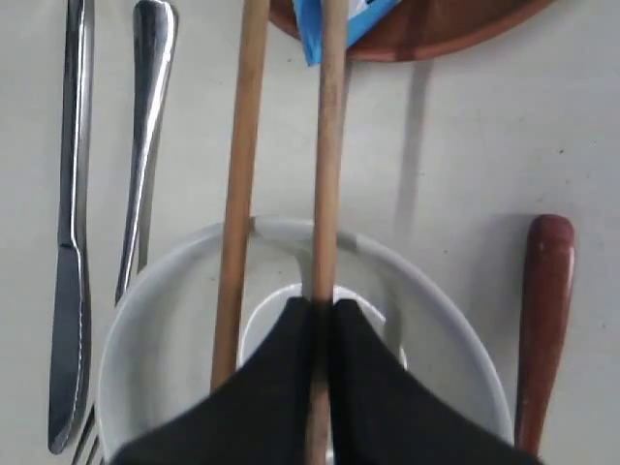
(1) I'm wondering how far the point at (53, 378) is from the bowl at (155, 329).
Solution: 103 millimetres.
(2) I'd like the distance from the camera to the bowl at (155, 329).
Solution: 165 millimetres.
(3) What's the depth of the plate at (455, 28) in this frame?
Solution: 160 millimetres.
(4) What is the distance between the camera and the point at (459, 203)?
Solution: 175 millimetres.
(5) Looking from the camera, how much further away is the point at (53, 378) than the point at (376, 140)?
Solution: 50 millimetres.
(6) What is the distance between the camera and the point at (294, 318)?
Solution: 103 millimetres.
